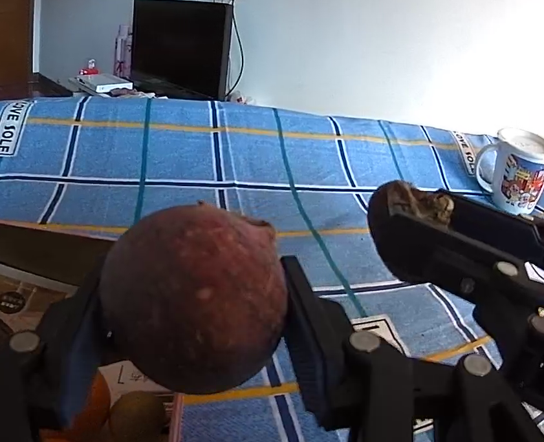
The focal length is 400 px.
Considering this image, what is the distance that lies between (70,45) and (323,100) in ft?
8.67

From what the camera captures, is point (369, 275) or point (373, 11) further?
point (373, 11)

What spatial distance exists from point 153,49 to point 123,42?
454mm

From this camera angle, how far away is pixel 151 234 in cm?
8.8

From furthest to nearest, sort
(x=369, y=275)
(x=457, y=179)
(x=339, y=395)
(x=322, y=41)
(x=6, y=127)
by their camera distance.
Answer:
(x=322, y=41), (x=457, y=179), (x=6, y=127), (x=369, y=275), (x=339, y=395)

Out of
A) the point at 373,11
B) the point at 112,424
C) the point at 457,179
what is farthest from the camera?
the point at 373,11

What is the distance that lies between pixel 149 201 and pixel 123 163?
0.06 meters

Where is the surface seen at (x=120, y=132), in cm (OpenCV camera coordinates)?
(-16.1, -9.4, 39.2)

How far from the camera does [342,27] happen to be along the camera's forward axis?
1349mm

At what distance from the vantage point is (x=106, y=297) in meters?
0.09

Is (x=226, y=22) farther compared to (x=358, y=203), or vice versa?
(x=226, y=22)

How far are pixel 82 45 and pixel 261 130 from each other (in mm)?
3067

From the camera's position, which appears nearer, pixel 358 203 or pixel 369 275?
pixel 369 275

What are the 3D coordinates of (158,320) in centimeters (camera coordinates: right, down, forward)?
(-2.3, 2.1, 7.9)

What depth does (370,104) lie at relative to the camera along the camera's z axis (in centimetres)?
138.7

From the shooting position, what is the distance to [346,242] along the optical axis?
1.157 ft

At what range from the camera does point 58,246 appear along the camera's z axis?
21.4cm

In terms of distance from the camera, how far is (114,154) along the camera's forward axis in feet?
1.24

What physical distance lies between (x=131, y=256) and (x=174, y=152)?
334 mm

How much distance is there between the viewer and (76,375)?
73mm

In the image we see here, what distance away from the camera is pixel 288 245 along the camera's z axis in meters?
0.33

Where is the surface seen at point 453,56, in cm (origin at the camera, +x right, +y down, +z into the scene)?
(62.4, -50.5, 112.8)

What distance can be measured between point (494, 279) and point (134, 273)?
0.10 meters
